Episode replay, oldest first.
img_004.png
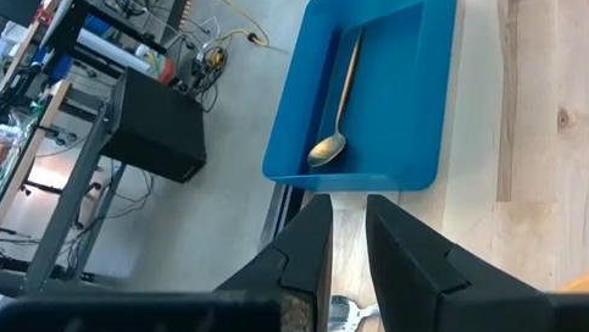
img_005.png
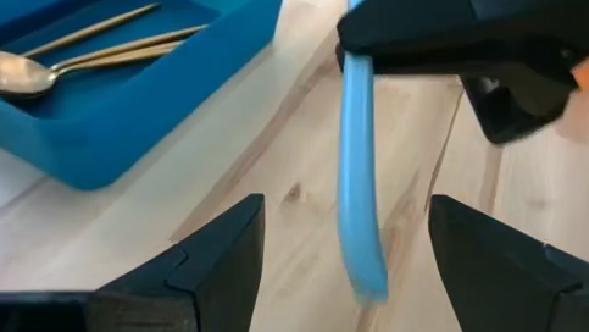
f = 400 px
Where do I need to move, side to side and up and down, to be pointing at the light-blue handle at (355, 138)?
Right: 0.1 cm, then up: 2.1 cm
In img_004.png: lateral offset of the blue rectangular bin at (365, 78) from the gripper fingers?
Right: 5.2 cm
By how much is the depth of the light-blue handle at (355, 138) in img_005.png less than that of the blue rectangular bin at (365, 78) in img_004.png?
38.4 cm
